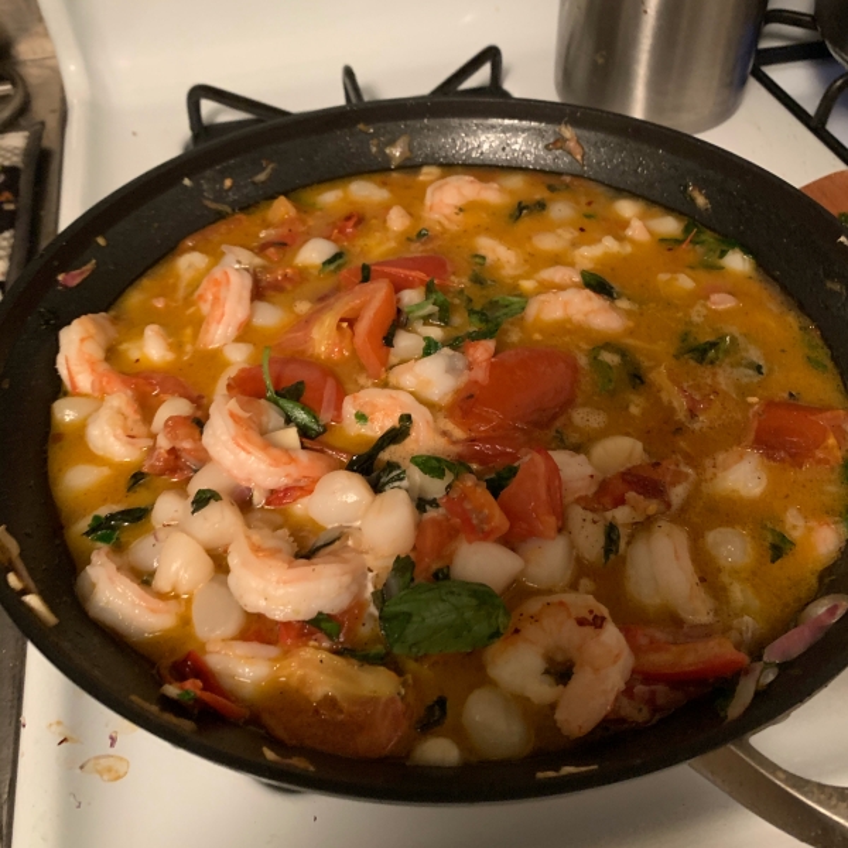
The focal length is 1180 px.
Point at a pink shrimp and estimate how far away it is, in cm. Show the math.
Position in the image: (224, 305)
Edge pixels: (214, 346), (232, 269)
Span in pixels = sqrt((232 - 214)**2 + (346 - 269)**2) = 79 px
Physical span ~ 3.2 cm
Depth = focal length * physical span / span in pixels = 1180 * 3.2 / 79 = 47.8 cm
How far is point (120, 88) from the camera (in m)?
0.60
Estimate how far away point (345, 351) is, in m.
0.46
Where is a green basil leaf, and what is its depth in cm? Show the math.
Position in the image: (443, 618)
Edge pixels: (380, 625), (508, 611)
Span in pixels = sqrt((508 - 380)**2 + (625 - 611)**2) = 129 px
Physical span ~ 4.0 cm
Depth = focal length * physical span / span in pixels = 1180 * 4.0 / 129 = 36.6 cm
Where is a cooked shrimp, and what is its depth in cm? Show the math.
Position in the image: (563, 646)
Edge pixels: (510, 622), (616, 694)
Span in pixels = sqrt((616 - 510)**2 + (694 - 622)**2) = 128 px
Physical span ~ 4.1 cm
Depth = focal length * physical span / span in pixels = 1180 * 4.1 / 128 = 37.8 cm
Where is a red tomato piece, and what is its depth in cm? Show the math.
Position in the image: (517, 393)
Edge pixels: (451, 420), (578, 366)
Span in pixels = sqrt((578 - 451)**2 + (420 - 366)**2) = 138 px
Physical span ~ 5.2 cm
Depth = focal length * physical span / span in pixels = 1180 * 5.2 / 138 = 44.5 cm
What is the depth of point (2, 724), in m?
0.40
